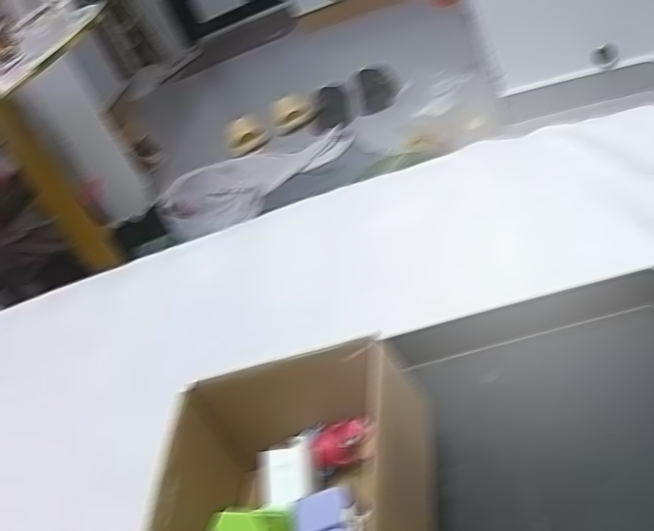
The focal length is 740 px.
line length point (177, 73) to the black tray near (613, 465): 301.1 cm
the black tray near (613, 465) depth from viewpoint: 42.1 cm
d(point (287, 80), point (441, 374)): 208.1 cm
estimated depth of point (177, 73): 315.0 cm
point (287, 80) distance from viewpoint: 248.9 cm
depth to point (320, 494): 43.6 cm
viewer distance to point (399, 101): 162.3 cm
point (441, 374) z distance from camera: 54.5 cm
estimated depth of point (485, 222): 67.7 cm
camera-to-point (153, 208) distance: 197.6 cm
